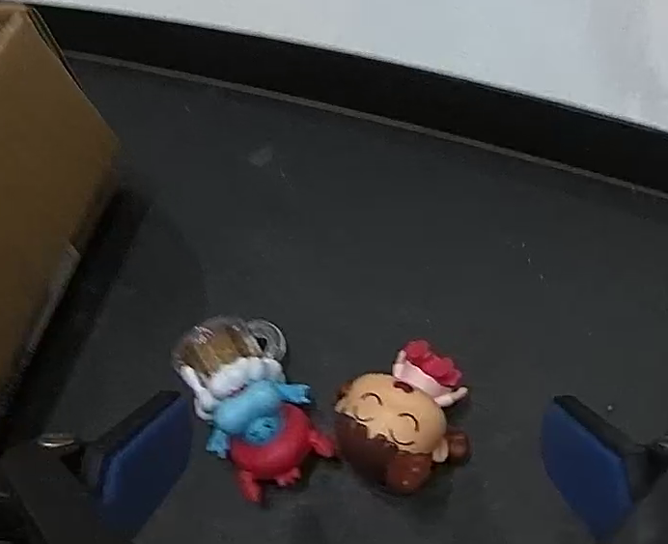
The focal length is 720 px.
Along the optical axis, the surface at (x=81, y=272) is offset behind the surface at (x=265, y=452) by 0.06m.
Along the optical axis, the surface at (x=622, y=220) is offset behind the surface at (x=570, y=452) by 0.15m.
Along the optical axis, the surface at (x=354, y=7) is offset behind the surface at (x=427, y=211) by 0.07m.
